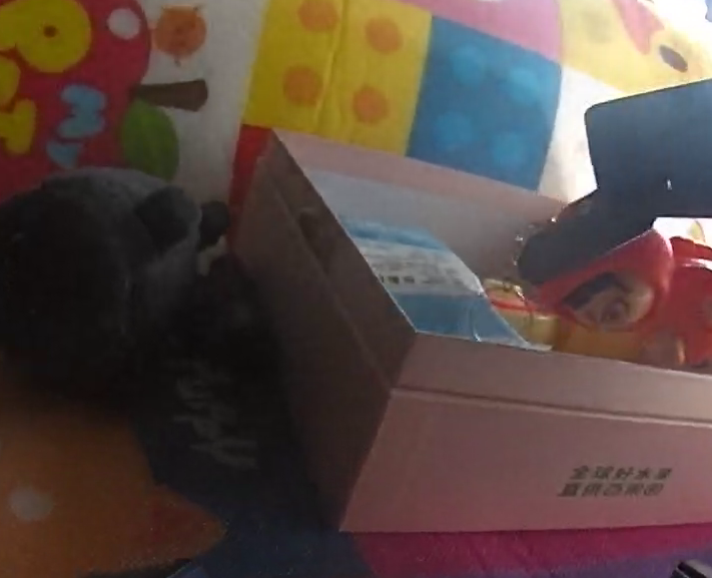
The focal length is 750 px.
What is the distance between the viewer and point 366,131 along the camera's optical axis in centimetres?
41.3

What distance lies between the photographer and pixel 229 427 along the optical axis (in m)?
0.243

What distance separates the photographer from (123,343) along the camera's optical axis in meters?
0.216

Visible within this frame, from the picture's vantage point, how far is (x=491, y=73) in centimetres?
44.4

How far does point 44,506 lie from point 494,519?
13.7 centimetres

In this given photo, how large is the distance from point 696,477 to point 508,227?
18.8cm

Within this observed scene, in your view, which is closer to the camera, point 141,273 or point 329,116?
point 141,273

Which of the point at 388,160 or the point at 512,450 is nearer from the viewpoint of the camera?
the point at 512,450

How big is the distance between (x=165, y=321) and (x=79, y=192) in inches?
1.90

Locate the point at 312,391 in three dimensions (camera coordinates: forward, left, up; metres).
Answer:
(0.240, 0.014, -0.033)

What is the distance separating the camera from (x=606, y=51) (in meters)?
0.490

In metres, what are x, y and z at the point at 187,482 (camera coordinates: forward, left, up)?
(0.212, 0.050, -0.056)

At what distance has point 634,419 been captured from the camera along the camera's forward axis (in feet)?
0.735

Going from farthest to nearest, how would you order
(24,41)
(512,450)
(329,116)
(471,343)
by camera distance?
(329,116)
(24,41)
(512,450)
(471,343)

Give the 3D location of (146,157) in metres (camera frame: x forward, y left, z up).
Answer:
(0.359, 0.104, 0.066)

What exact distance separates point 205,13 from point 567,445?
0.285 meters

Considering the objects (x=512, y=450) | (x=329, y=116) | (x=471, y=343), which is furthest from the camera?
(x=329, y=116)

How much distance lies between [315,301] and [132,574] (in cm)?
11.2

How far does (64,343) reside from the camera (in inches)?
8.20

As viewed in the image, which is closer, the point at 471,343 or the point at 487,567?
the point at 471,343

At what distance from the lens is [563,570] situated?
22.2 centimetres

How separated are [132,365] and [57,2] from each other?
0.218 m

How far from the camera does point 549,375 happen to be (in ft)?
0.673
